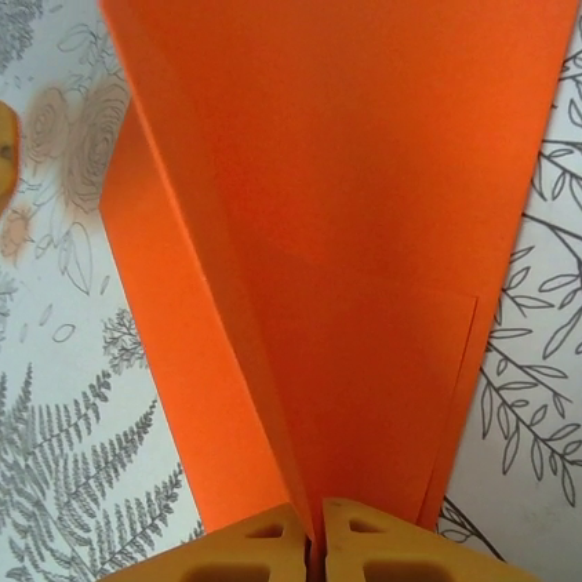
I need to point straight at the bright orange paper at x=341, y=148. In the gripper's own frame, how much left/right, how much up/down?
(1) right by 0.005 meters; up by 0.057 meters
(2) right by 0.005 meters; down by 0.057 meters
1
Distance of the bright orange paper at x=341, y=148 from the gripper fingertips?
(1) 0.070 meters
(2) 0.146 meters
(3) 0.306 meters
1
